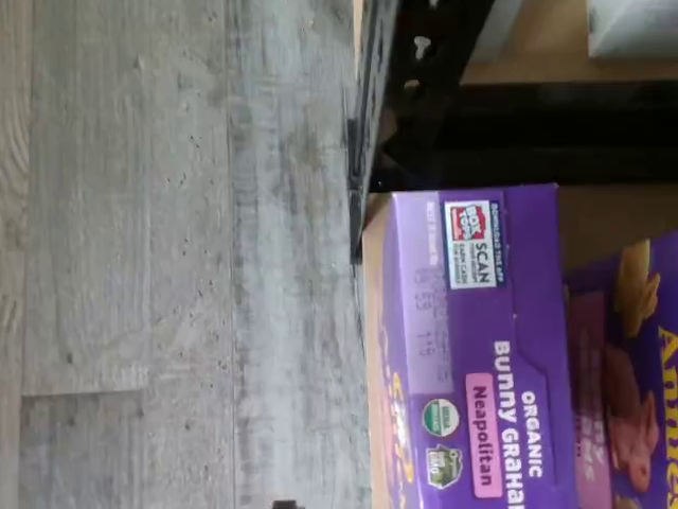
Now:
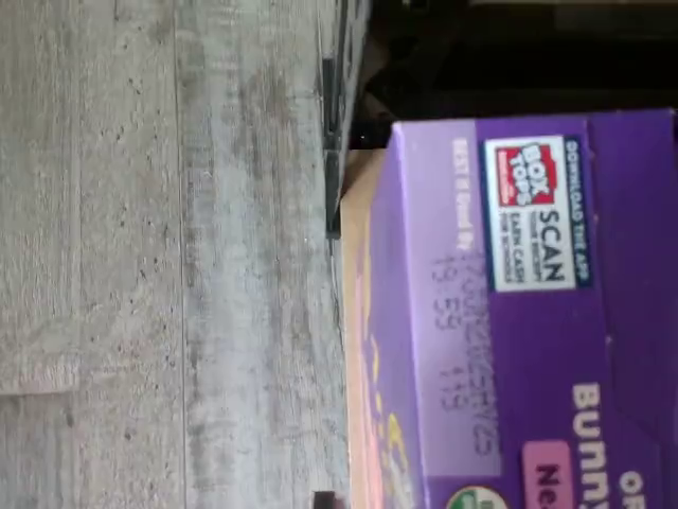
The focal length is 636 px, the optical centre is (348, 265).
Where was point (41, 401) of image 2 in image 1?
[118, 397]
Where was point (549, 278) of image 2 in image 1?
[481, 281]
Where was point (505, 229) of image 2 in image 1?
[456, 253]
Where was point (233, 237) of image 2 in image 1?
[273, 263]
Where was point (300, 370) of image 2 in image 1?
[328, 373]
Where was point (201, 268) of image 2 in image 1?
[248, 289]
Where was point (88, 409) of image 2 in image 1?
[155, 405]
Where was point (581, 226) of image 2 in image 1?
[499, 251]
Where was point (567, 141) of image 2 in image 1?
[491, 203]
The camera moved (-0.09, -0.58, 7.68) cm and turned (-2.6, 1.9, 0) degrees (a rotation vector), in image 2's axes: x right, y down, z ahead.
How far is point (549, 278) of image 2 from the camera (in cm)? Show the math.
Same point in image 1: (481, 281)
Lens distortion: small
With the camera's turn undone = (481, 281) rotated by (2.6, -1.9, 0) degrees = (459, 252)
Shift in x = 459 - 549 = -90 px
Pixels from centre = 459 - 348 = 111 px
Depth = (focal length × move right - pixels from centre × move ahead) / shift = (636 × (-0.09) - 111 × 7.68) / (-90) = (-57.24 - 852.48) / (-90) = -909.72 / (-90) = 10.1 cm
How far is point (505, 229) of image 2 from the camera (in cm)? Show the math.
Same point in image 1: (456, 253)
Lens distortion: small
With the camera's turn undone = (456, 253) rotated by (2.6, -1.9, 0) degrees = (435, 224)
Shift in x = 435 - 505 = -70 px
Pixels from centre = 435 - 348 = 87 px
Depth = (focal length × move right - pixels from centre × move ahead) / shift = (636 × (-0.09) - 87 × 7.68) / (-70) = (-57.24 - 668.16) / (-70) = -725.4 / (-70) = 10.4 cm
